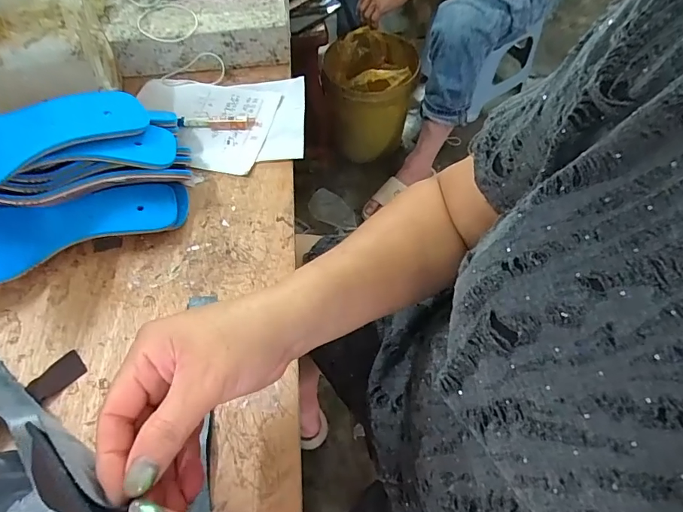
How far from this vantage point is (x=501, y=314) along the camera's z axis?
0.239 meters

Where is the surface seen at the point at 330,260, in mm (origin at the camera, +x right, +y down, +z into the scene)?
(-9, 3, 299)

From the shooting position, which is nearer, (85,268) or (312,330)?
(312,330)

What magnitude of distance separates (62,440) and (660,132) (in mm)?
313

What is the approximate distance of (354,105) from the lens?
1.134m

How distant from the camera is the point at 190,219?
1.386ft

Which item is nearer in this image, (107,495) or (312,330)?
(107,495)

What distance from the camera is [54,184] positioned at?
367mm

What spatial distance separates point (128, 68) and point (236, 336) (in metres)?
0.461

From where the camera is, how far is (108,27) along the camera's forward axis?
0.497 meters

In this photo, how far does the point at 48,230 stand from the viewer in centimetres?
37.7

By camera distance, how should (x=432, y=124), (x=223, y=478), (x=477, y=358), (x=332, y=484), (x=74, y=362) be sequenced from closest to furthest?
(x=477, y=358)
(x=223, y=478)
(x=74, y=362)
(x=332, y=484)
(x=432, y=124)

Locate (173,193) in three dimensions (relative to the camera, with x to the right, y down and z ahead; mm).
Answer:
(-172, -64, 421)

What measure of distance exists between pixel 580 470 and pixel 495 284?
9.3cm

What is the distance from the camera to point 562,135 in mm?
243

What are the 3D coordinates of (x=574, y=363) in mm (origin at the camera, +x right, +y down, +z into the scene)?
(109, 51, 212)

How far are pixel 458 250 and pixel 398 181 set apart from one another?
90.5cm

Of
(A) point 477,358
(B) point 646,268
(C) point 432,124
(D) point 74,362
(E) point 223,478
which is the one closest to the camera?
(B) point 646,268

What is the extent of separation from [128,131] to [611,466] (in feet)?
1.382

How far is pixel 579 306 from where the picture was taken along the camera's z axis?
0.691 ft

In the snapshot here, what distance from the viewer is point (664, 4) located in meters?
0.202

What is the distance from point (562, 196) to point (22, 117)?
0.421 m

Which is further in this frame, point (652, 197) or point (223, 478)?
point (223, 478)
